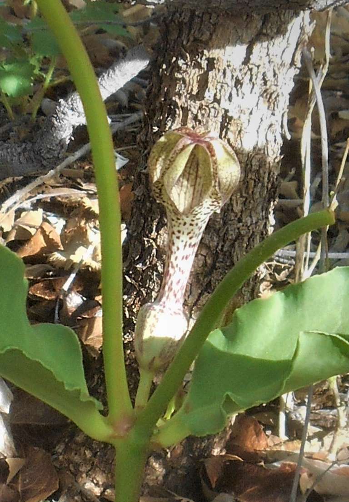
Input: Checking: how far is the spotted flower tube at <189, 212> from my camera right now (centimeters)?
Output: 23.3
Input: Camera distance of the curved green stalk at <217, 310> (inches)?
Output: 8.0
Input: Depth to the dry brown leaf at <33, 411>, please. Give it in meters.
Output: 0.286
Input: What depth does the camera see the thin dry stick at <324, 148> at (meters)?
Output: 0.283
